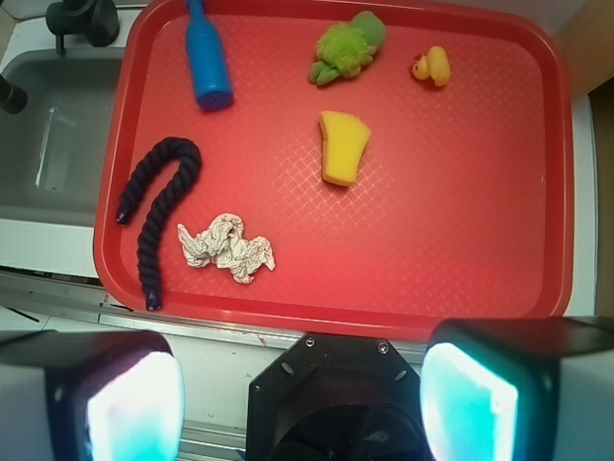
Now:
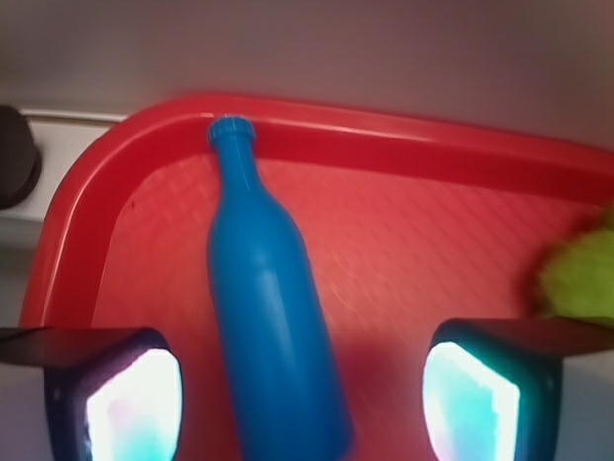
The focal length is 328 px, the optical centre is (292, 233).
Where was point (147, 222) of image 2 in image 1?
[165, 41]
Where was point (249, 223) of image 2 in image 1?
[198, 27]
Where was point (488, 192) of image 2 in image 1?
[307, 19]
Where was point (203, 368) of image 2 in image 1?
[186, 89]
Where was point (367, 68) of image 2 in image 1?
out of view
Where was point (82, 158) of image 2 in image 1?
[140, 16]
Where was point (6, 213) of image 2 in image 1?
[107, 46]
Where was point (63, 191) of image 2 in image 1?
[134, 27]
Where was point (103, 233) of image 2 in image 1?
[148, 45]
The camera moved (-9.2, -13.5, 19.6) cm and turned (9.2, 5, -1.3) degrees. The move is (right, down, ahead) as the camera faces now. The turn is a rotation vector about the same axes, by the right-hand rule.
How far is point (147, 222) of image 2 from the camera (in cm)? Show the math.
Same point in image 1: (165, 41)
Lens distortion: too large to triangulate
Depth by eye: about 12.4 cm
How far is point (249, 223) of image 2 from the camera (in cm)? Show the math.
Same point in image 1: (198, 27)
Lens distortion: too large to triangulate
Depth by eye: about 10.0 cm
